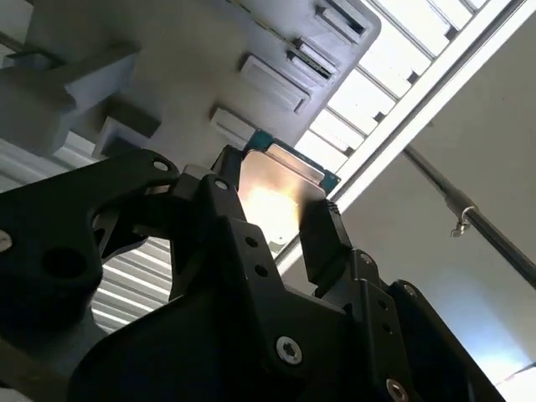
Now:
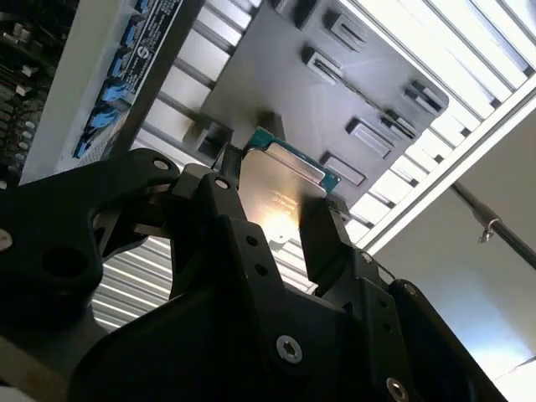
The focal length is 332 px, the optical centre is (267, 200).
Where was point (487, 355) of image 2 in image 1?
[485, 362]
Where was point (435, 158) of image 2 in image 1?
[374, 117]
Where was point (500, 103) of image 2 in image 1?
[457, 32]
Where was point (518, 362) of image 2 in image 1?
[516, 369]
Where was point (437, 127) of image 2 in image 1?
[372, 71]
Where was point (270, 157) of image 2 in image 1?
moved
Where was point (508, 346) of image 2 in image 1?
[506, 352]
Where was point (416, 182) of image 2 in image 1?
[352, 150]
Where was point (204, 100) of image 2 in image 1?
[30, 24]
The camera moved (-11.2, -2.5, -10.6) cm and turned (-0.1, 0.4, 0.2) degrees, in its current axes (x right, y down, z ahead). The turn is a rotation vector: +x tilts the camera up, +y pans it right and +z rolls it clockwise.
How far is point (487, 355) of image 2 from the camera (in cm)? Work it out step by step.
In image 1: (485, 362)
Lens distortion: small
Corrected for the turn = (485, 362) rotated by (0.1, -0.4, -0.2) degrees = (482, 360)
Shift in x = 482 - 487 = -5 px, too small to triangulate
Depth by eye: about 208.6 cm
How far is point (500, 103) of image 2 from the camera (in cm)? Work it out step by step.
In image 1: (457, 32)
Lens distortion: small
Corrected for the turn = (457, 32) rotated by (0.1, -0.4, -0.2) degrees = (454, 31)
Shift in y = 31 - 103 = -72 px
Pixels from centre = 31 - 200 = -169 px
Depth = (focal length * move down - pixels from centre * move ahead) / shift = (332 * (-2.5) - (-169) * (-10.6)) / (-72) = (-830 - 1791.4) / (-72) = -2621.4 / (-72) = 36.4 cm
